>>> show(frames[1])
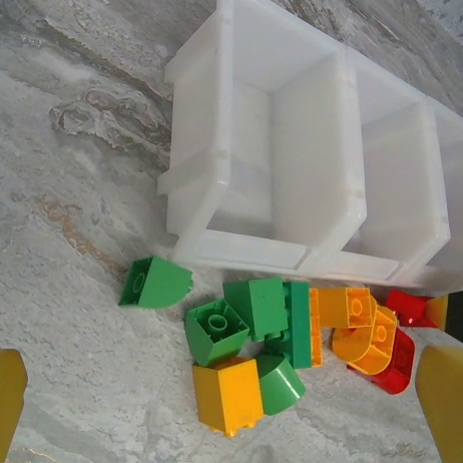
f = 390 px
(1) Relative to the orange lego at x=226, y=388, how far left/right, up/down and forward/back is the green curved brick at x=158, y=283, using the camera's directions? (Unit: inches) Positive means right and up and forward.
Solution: (-1.6, 2.7, -0.5)
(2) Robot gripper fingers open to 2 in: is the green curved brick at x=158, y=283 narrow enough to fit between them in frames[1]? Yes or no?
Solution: Yes
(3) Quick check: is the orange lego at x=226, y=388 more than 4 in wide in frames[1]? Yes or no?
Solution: No
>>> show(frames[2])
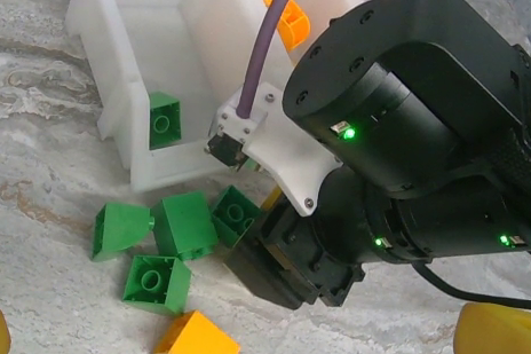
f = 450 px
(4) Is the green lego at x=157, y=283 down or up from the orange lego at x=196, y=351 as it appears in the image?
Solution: up
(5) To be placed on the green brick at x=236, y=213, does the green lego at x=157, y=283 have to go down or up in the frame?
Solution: up
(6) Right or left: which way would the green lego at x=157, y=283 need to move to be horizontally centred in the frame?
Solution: right
